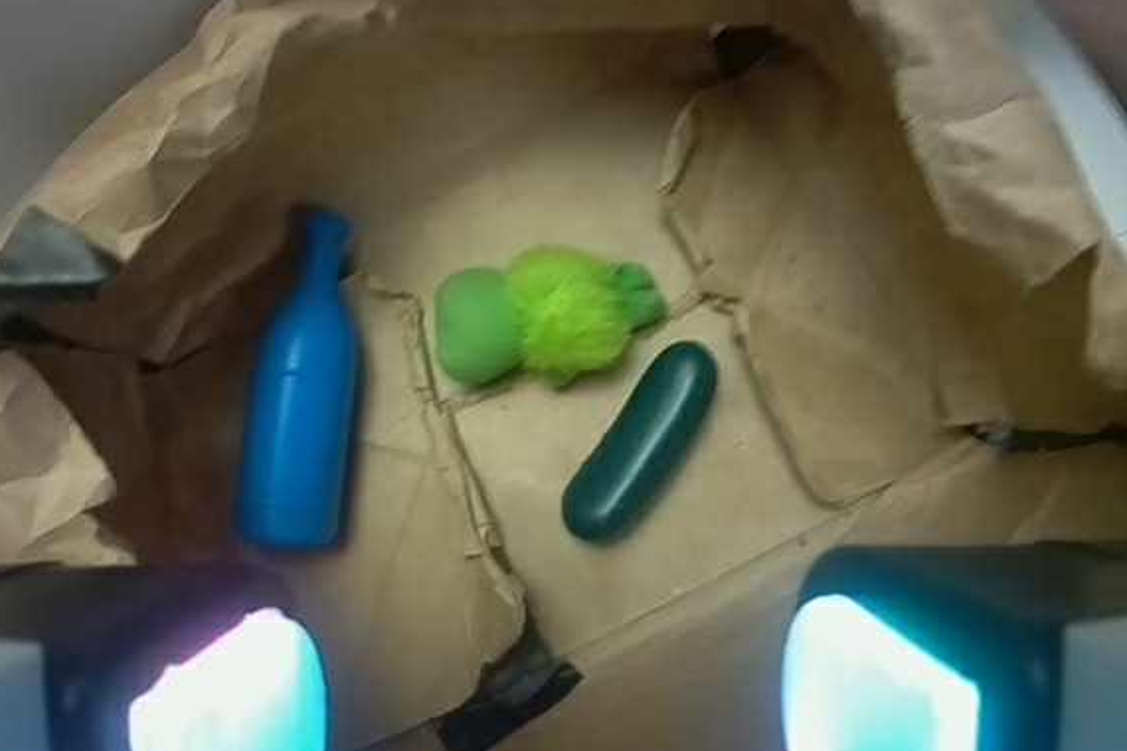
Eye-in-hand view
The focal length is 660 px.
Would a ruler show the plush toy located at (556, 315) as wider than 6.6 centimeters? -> No
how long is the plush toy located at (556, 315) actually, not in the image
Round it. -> 8 centimeters
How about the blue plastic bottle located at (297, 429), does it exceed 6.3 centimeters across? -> No
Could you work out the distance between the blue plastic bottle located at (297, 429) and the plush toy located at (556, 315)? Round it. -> 9 centimeters
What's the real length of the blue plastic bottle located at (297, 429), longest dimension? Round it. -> 11 centimeters
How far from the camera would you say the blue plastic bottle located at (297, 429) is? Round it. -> 20 centimeters
